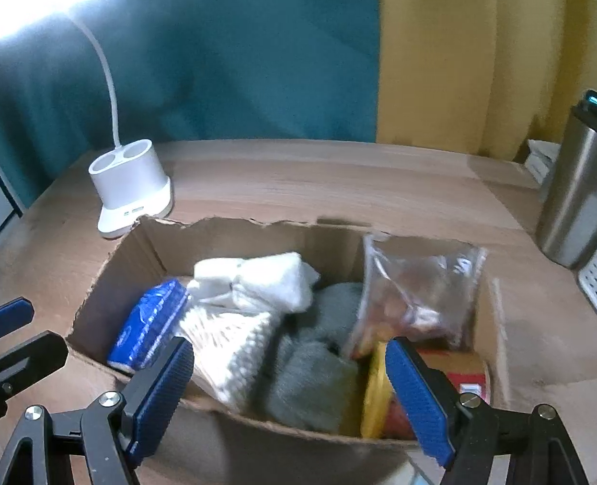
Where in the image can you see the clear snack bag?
[413,291]

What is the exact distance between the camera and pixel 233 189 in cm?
34.9

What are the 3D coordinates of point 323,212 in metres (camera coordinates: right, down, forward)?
(0.026, -0.031, 0.307)

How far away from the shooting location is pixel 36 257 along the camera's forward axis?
0.295 meters

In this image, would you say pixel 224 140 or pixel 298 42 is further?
pixel 224 140

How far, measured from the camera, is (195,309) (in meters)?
0.192

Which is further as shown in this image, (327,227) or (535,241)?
(535,241)

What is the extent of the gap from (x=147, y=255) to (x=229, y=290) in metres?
0.089

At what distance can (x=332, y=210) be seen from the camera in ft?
1.012

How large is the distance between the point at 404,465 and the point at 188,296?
177 mm

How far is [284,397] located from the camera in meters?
0.145

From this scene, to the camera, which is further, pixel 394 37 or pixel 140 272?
pixel 394 37

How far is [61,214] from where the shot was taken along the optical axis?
14.10 inches

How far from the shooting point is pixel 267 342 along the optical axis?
171mm

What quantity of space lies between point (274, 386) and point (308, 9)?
1.274ft

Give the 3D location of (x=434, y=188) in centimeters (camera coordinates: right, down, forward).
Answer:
(16.3, -6.7, 32.5)

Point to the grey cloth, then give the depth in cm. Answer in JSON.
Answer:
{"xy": [312, 371], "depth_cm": 15.1}

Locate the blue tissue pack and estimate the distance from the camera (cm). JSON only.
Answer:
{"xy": [147, 322], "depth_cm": 17.0}

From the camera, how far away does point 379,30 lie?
283 mm

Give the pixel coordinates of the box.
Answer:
(245, 417)

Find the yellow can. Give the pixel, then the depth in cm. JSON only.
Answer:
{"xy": [374, 391], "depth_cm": 12.4}

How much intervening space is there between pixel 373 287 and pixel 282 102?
12.82 inches

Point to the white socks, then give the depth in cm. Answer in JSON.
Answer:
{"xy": [255, 278], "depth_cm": 18.4}
